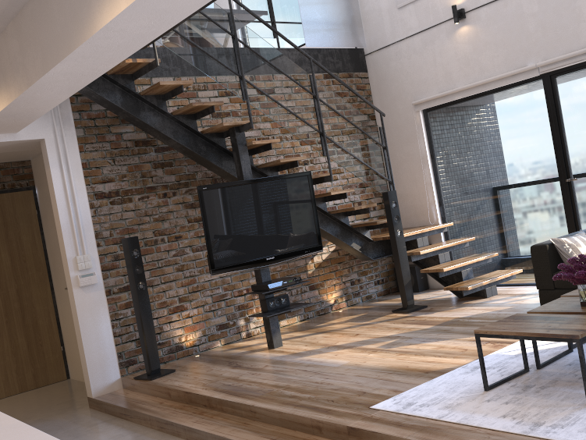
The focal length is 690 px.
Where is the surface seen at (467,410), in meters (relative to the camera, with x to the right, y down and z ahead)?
(0.91, 0.99, 3.57)

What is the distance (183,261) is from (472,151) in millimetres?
3248

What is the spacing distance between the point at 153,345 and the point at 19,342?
220 cm

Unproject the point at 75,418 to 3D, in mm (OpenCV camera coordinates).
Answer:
(-1810, 1652, 5805)

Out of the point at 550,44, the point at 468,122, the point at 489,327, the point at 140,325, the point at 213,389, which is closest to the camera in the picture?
the point at 489,327

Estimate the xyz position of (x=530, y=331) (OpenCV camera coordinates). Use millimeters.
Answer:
(1239, 579, 3571)

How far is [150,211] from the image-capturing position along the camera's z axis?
6.46 m

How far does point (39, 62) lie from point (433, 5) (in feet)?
15.3

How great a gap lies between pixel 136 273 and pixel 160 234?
691 millimetres

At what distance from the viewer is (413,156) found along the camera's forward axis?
7.93 metres

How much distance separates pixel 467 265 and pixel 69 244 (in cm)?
384

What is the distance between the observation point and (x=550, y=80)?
21.3 feet

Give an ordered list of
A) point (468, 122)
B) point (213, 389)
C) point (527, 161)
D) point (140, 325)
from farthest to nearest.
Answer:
point (468, 122) > point (527, 161) > point (140, 325) > point (213, 389)

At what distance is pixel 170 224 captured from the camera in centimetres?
657

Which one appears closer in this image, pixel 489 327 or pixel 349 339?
pixel 489 327

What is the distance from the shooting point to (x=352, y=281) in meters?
7.85

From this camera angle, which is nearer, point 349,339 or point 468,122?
point 349,339

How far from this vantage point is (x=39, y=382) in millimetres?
7418

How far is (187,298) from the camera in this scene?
660 centimetres

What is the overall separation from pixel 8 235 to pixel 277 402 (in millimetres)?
4249

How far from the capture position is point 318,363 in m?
5.27

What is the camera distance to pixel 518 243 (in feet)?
23.2

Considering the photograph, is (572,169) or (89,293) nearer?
(89,293)
